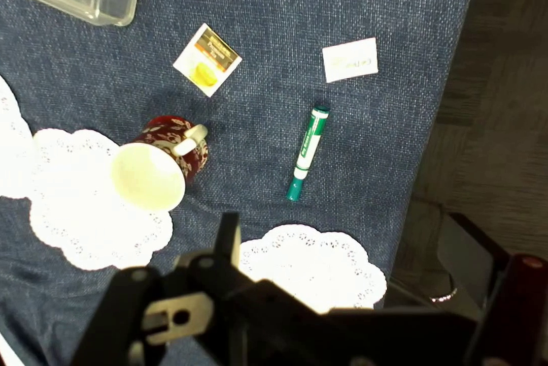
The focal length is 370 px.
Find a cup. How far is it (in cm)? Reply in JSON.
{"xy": [158, 161], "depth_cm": 41.8}
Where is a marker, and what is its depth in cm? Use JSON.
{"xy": [320, 111], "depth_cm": 43.8}
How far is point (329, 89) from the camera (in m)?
0.439
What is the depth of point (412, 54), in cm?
40.8
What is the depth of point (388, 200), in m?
0.506
